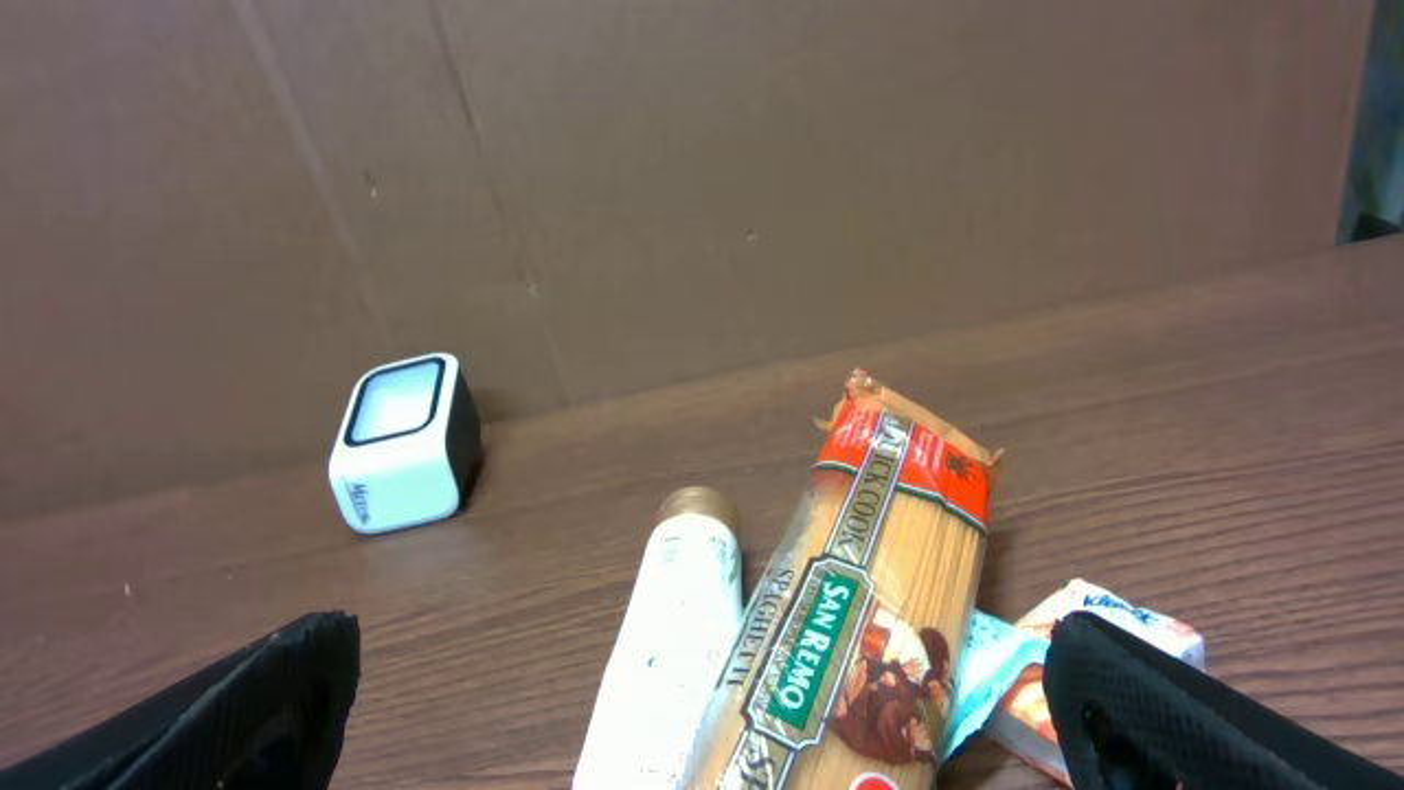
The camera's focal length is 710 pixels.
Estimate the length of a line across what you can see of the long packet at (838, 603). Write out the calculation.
Actual size ≈ 7.7 cm
Endpoints: (763, 573), (959, 652)
Apparent size = √((959 − 763)² + (652 − 573)²) = 211 px
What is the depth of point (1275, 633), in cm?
28.2
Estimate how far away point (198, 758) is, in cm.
6.7
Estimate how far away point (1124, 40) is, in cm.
51.1
